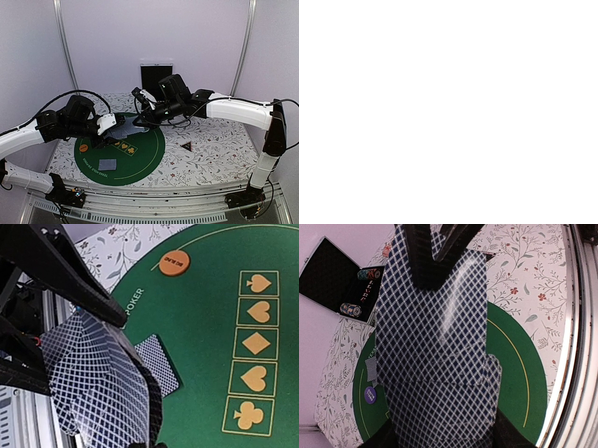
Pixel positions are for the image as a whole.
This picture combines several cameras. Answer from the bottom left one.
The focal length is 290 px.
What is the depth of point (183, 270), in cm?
43.6
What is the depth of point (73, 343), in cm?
16.0
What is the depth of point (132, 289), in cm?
45.6
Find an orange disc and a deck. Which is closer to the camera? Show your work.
Orange disc: pixel (174, 262), depth ≈ 44.9 cm
Deck: pixel (96, 418), depth ≈ 12.4 cm
Comparison: 12.4 < 44.9
Closer to the camera: deck
